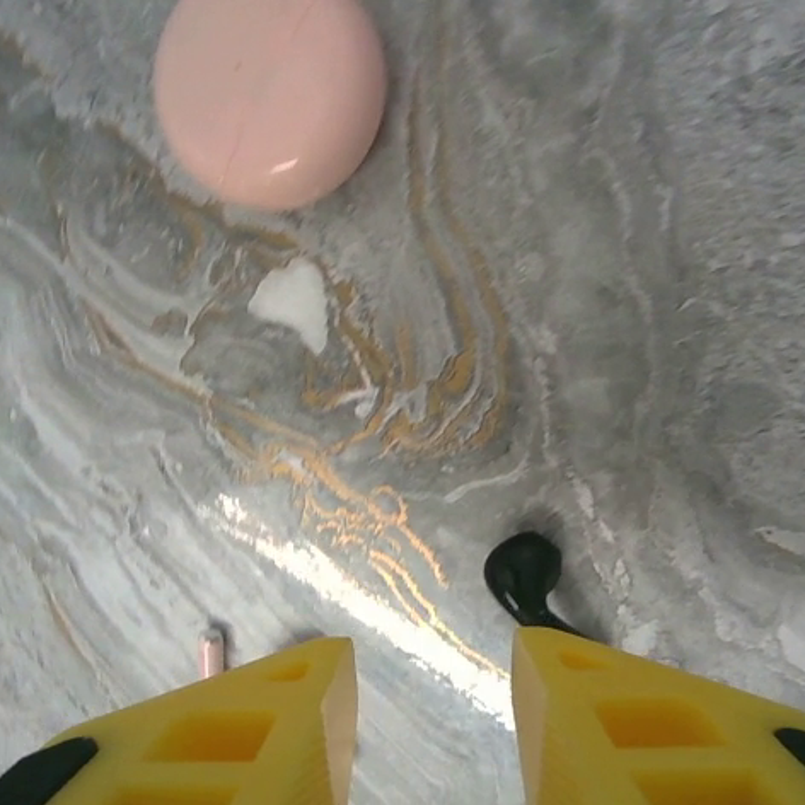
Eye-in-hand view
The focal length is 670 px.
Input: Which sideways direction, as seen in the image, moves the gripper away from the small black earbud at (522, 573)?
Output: left
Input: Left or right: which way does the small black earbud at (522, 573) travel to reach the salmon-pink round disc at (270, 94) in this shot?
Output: left
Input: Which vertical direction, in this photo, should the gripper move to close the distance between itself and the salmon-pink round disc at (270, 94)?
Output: up
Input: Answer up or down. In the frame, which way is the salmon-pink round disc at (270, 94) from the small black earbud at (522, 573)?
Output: up
